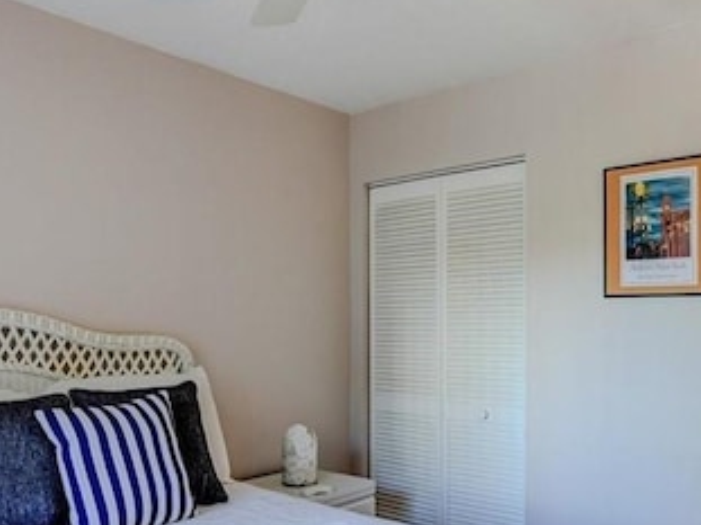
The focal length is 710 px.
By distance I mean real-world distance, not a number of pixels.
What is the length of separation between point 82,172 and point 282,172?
1048mm

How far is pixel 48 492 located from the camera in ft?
6.28

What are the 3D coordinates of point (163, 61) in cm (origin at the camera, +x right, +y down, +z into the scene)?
(-77, -81, 300)

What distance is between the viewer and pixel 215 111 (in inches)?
126

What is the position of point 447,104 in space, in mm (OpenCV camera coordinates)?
(454, -728, 3458)

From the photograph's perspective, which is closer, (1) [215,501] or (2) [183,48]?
(1) [215,501]

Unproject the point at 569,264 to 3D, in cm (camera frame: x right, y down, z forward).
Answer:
(91, 2, 298)

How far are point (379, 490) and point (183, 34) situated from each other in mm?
2337

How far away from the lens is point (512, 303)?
3.17 metres

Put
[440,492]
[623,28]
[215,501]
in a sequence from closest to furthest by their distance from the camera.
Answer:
[215,501] < [623,28] < [440,492]

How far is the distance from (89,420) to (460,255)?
193 centimetres

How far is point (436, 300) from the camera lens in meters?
3.46

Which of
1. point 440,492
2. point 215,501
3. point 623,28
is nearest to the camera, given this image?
point 215,501

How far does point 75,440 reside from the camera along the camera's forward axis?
198 cm

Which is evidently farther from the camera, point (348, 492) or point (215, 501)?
point (348, 492)

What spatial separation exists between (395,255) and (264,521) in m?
1.82

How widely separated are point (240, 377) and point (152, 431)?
3.46 feet

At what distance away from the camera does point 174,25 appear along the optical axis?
8.99 ft

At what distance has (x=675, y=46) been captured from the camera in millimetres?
2758

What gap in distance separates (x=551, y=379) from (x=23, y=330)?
6.79ft

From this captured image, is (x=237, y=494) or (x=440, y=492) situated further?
(x=440, y=492)

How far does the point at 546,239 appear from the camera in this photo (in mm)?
3059

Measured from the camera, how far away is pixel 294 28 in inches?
109
